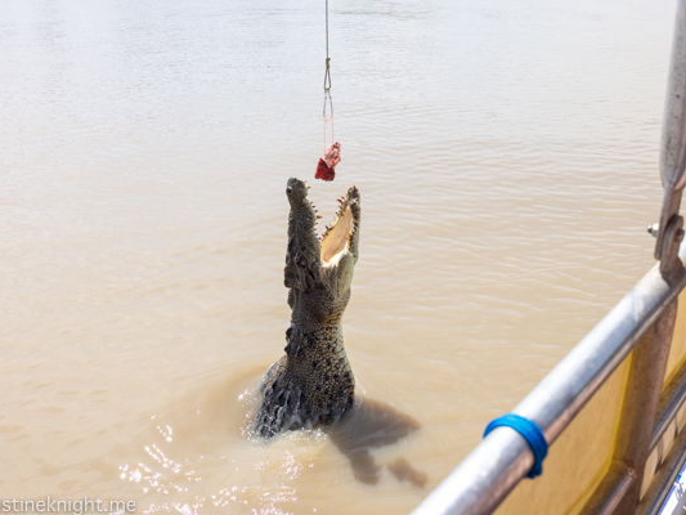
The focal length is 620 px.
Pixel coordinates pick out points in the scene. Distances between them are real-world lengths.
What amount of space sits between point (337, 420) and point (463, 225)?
128 inches

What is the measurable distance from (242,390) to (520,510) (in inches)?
124

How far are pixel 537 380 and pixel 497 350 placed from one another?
0.39 metres

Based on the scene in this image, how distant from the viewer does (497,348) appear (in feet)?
14.7

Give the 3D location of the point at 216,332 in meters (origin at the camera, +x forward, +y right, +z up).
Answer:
(4.89, -1.00, -0.60)

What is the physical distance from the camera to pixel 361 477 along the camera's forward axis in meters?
3.41

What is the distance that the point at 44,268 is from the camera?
19.1ft

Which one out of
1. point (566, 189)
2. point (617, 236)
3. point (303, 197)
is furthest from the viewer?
point (566, 189)

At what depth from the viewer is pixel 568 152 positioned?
330 inches

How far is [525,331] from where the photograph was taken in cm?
466

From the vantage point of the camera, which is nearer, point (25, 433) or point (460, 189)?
point (25, 433)

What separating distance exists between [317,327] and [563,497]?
2229 millimetres

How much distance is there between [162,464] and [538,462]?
3.03 meters

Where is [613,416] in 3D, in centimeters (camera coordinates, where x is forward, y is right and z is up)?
(156, 68, -40)

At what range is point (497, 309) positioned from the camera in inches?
195

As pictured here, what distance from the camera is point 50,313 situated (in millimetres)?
5131

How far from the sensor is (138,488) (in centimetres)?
344

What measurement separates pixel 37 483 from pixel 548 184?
608 cm

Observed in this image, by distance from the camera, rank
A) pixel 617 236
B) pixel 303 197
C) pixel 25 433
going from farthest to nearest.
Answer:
pixel 617 236
pixel 25 433
pixel 303 197

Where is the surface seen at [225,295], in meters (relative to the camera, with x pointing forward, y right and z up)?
(5.40, -1.03, -0.33)

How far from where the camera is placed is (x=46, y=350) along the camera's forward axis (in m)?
4.67

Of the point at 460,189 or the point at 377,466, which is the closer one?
the point at 377,466

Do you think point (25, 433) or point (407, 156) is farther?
point (407, 156)
